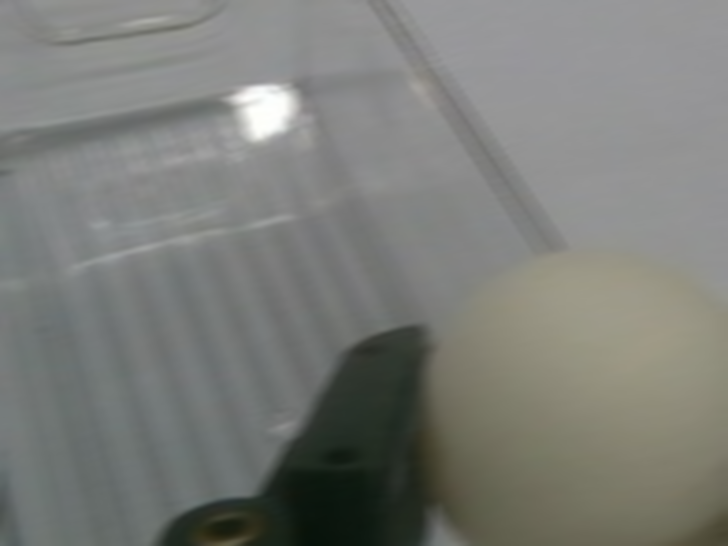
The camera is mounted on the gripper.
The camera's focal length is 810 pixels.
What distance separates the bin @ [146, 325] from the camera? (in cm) roughly 22.5 centimeters
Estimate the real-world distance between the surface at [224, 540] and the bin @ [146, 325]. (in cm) roughly 15.8 centimeters
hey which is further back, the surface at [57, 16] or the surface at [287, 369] the surface at [57, 16]
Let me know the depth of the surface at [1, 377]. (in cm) roughly 21.4 centimeters
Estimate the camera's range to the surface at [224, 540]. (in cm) roughly 7.3 centimeters
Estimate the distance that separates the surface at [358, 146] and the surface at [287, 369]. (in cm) roughly 8.6 centimeters
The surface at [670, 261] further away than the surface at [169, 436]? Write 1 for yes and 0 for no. 1
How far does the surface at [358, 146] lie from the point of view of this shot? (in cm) roughly 26.9 centimeters
